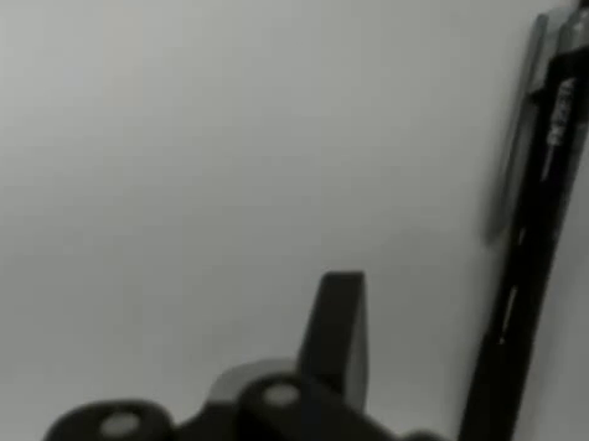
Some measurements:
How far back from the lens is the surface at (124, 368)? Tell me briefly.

Estimated at 21.1 cm.

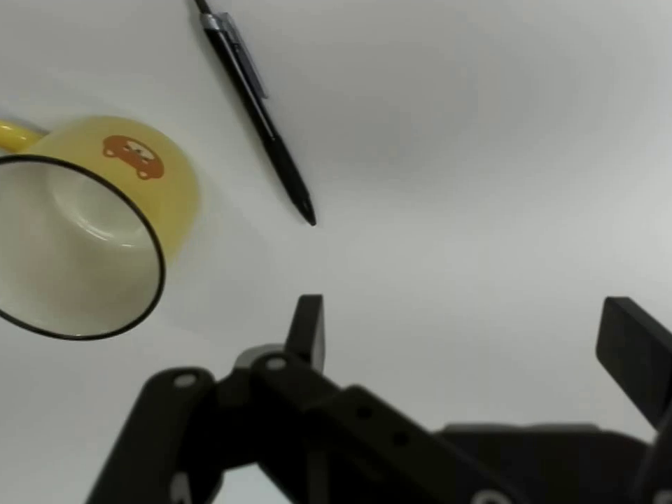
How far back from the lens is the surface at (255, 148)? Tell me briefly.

Estimated at 30.3 cm.

